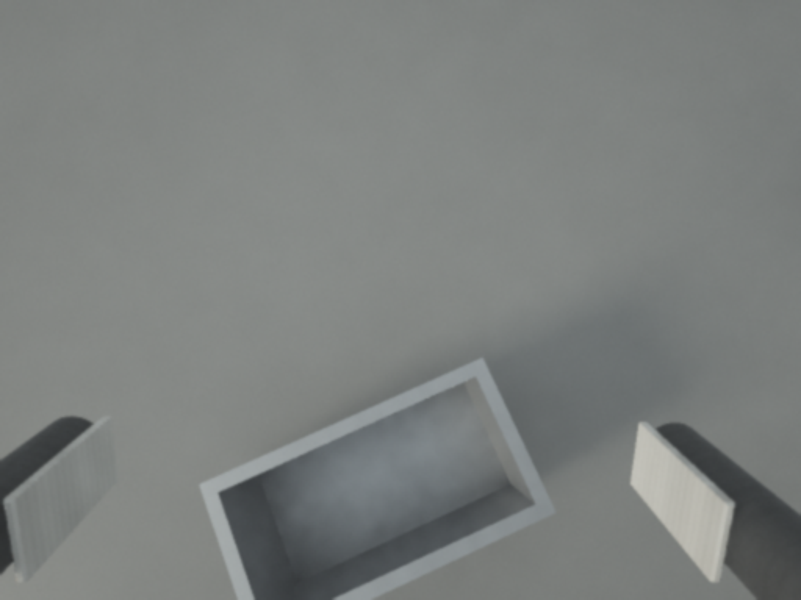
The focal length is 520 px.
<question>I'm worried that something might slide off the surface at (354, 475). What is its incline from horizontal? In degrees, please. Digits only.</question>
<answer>0</answer>
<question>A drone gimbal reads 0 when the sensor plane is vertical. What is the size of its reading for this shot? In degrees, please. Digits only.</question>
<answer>78</answer>
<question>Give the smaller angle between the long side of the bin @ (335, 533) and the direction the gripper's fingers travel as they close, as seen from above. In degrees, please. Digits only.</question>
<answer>24</answer>
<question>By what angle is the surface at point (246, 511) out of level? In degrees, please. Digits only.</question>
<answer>90</answer>
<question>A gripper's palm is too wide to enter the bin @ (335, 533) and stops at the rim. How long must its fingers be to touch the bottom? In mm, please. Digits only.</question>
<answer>47</answer>
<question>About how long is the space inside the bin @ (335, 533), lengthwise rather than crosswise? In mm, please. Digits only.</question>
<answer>98</answer>
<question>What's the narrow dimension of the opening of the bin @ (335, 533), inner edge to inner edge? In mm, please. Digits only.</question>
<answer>47</answer>
